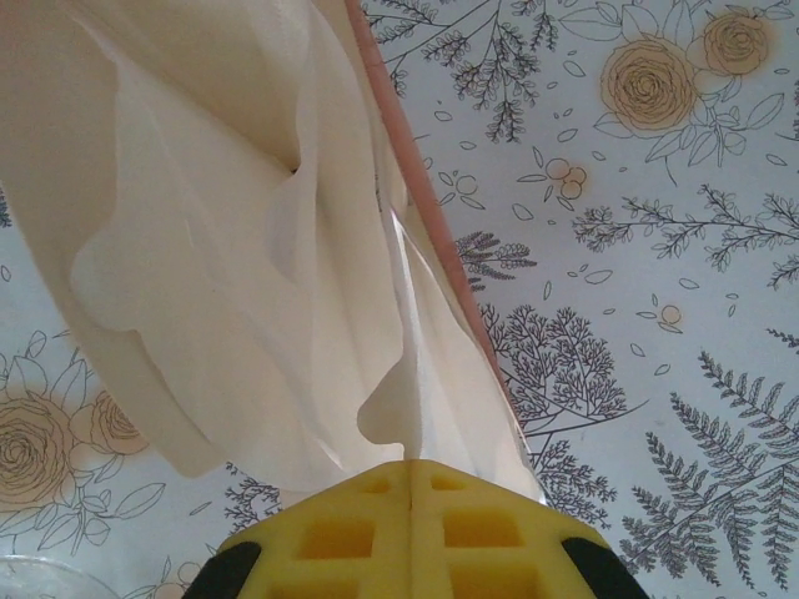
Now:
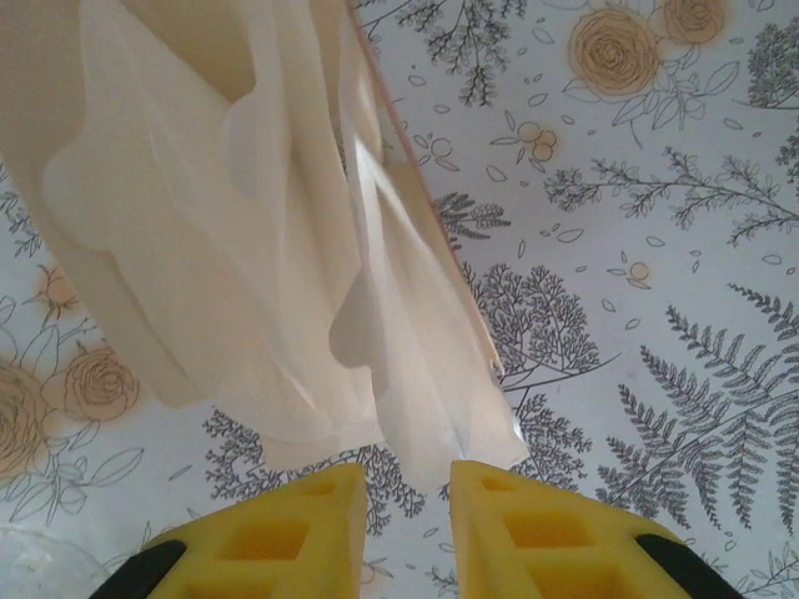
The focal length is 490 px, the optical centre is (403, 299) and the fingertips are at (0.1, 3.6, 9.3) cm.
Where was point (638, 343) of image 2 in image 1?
[668, 390]
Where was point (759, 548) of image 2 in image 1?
out of view
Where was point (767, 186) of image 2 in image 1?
out of view
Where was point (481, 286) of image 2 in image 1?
[504, 328]
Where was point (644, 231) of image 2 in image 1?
[677, 273]
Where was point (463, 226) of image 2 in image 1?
[487, 266]
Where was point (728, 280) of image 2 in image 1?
[767, 325]
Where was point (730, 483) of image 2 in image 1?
[766, 540]
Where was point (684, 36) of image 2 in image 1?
[725, 67]
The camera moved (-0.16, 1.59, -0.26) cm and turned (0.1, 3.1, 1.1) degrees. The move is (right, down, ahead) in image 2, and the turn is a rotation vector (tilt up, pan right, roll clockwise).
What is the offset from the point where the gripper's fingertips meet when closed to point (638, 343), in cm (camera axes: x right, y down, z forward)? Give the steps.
Match in image 1: (668, 390)
Lens distortion: small
Corrected for the turn = (668, 390) rotated by (-0.1, -3.1, -1.1) degrees = (636, 384)
Disparity in y = 384 - 343 = 41 px
Pixels from centre = 384 - 299 = 85 px
Depth = (focal length * move down - pixels from centre * move ahead) / disparity = (490 * 1.59 - 85 * (-0.26)) / 41 = (779.1 - (-22.1)) / 41 = 801.2 / 41 = 19.5 cm
Right of the camera ~ 9.5 cm
Down from the camera ~ 1.8 cm
Offset = (right, down, depth) - fingertips = (9.5, 1.8, 19.5) - (0.1, 3.6, 9.3) = (9.4, -1.8, 10.2) cm
Between the fingers? no
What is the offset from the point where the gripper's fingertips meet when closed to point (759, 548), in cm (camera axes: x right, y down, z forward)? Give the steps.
Match in image 1: out of view, so can't triangulate
Depth by eye ~ 19.2 cm
Right of the camera ~ 14.2 cm
Down from the camera ~ 9.9 cm
Offset = (right, down, depth) - fingertips = (14.2, 9.9, 19.2) - (0.1, 3.6, 9.3) = (14.1, 6.3, 9.9) cm
Between the fingers? no
